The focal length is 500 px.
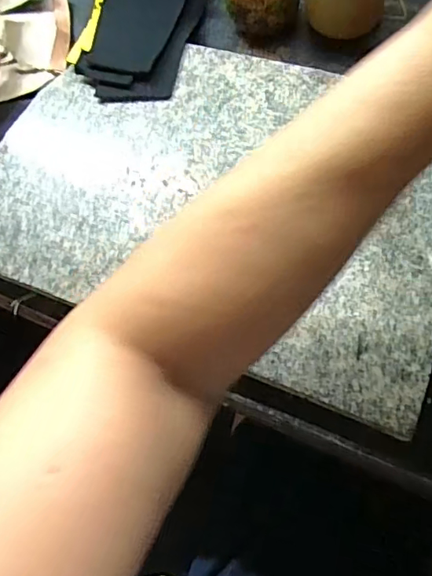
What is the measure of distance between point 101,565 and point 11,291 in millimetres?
279

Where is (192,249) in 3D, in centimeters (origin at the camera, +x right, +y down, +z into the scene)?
(-0.9, -1.7, 21.1)

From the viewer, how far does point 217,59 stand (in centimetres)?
46.0

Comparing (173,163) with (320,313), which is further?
(173,163)

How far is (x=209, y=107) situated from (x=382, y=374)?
270 mm

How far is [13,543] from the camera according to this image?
0.520ft

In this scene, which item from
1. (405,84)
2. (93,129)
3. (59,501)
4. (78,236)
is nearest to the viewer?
(59,501)

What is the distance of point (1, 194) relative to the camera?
17.26 inches

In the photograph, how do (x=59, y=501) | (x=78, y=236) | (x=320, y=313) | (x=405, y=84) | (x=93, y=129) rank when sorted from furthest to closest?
(x=93, y=129) → (x=78, y=236) → (x=320, y=313) → (x=405, y=84) → (x=59, y=501)

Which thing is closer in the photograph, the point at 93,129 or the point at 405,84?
the point at 405,84

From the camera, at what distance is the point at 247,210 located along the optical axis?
21.1 cm

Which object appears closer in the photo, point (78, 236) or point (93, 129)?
point (78, 236)

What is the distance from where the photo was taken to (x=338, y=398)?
318mm

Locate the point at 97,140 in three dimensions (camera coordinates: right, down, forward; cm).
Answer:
(-10.4, -13.1, 44.6)

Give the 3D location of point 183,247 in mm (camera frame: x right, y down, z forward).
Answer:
(-13, -17, 214)

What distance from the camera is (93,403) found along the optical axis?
18.6cm

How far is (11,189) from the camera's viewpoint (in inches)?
17.24

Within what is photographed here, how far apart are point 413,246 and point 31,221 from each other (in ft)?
0.987

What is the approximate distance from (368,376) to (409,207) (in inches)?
5.17

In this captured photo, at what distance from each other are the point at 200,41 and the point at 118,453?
44.5 cm

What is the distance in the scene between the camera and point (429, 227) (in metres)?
0.351

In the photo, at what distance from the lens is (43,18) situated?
0.533 m

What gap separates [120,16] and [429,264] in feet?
1.179
